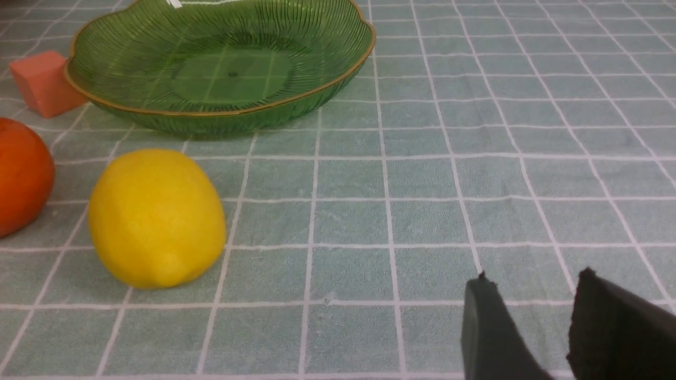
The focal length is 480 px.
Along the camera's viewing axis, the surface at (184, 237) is 23.9 cm out.
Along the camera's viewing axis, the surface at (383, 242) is 28.7 cm out.
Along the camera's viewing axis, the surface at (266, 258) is 27.9 cm out.
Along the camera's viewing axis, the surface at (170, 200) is 24.1 cm out.
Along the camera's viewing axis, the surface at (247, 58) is 46.5 cm out.
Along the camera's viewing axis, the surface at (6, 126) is 28.3 cm out.
